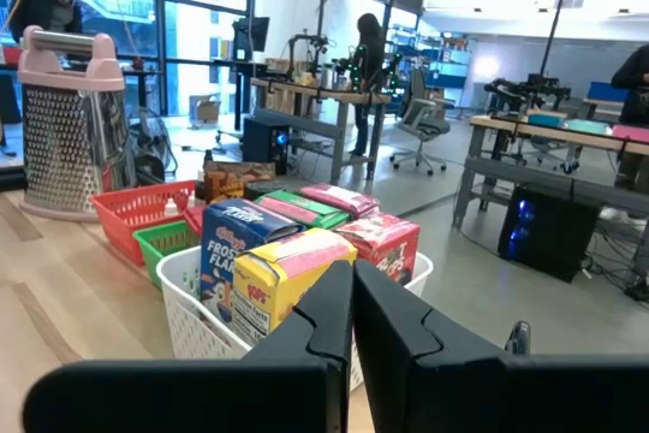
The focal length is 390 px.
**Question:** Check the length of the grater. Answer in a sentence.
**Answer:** The span of the grater along its longest direction is 10 in.

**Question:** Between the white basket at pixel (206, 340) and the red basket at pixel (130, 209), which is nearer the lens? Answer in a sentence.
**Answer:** Of the red basket at pixel (130, 209) and the white basket at pixel (206, 340), the one in front from the camera's view is the white basket.

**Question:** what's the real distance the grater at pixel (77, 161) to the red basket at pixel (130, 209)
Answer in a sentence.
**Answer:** The vector from the grater at pixel (77, 161) to the red basket at pixel (130, 209) has a length of 5 in.

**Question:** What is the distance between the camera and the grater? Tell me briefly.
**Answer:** From the lens, the grater is about 21 in away.

